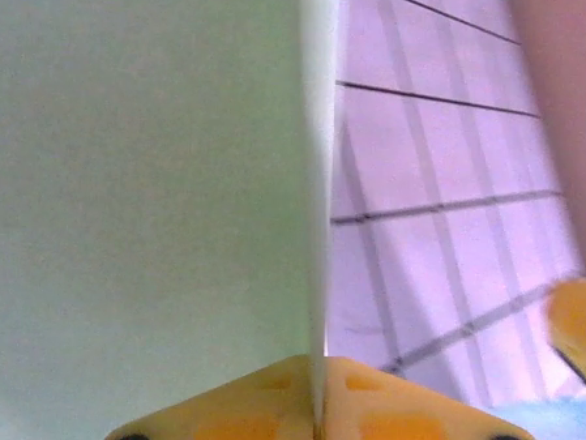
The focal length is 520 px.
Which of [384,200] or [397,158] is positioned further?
[397,158]

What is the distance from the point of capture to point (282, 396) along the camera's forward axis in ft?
0.250

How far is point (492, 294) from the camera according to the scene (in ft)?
1.495

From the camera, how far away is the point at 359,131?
37.5cm

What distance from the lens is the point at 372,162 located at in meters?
0.376

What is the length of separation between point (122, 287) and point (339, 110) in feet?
0.697

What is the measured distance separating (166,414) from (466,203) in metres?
0.427

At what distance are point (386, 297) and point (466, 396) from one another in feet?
0.371

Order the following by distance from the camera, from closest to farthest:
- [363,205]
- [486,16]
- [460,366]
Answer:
[363,205] < [460,366] < [486,16]

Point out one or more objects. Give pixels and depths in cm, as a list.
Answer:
- paper plane (90, 137): 21.7 cm

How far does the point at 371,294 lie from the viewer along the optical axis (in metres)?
0.343

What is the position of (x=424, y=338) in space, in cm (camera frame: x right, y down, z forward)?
(9.5, 8.5, 37.3)

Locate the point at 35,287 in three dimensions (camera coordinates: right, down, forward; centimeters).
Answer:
(-9.8, 2.6, 20.1)

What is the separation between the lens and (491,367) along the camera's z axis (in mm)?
426

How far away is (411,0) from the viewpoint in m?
0.478

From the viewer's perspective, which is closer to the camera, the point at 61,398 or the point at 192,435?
the point at 192,435

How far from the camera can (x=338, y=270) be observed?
32.7cm

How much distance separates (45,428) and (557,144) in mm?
669
